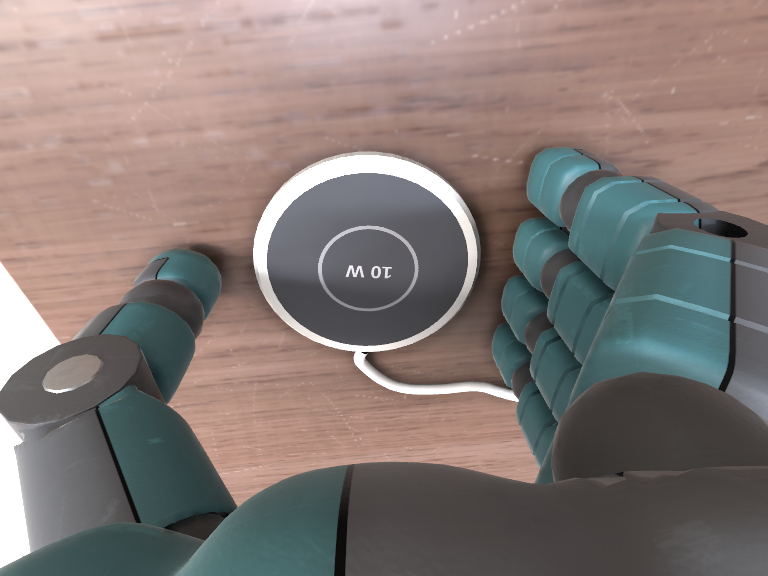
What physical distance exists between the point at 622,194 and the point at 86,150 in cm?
18.4

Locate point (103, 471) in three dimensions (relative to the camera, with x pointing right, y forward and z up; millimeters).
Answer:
(-56, 79, -37)

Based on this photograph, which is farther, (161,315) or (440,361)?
(440,361)

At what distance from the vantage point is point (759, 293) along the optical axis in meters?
0.063

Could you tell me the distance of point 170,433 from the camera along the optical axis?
0.302ft

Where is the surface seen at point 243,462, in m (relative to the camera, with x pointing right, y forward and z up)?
(-0.095, 0.265, -0.118)

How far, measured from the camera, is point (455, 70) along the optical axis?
140 mm

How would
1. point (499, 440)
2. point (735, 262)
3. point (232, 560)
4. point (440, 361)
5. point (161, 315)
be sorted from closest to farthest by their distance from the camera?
point (232, 560) < point (735, 262) < point (161, 315) < point (440, 361) < point (499, 440)

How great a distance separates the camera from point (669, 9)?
133 millimetres

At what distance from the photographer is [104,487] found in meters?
0.076

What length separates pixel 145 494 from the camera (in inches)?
2.97

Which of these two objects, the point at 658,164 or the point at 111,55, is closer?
the point at 111,55

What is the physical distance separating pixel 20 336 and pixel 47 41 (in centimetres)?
63.9

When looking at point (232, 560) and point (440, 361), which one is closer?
point (232, 560)

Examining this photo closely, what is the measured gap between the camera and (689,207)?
96 mm

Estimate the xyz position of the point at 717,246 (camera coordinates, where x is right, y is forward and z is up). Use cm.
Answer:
(6.5, 7.6, 0.8)

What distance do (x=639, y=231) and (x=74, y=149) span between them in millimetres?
191

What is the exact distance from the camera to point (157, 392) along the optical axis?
11.5 cm

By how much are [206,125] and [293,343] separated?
11.1cm

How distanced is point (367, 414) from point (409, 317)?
8.7cm

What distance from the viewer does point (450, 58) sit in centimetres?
13.8

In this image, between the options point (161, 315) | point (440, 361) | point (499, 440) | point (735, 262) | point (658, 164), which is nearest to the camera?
point (735, 262)

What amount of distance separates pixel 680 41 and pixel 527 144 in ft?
0.193
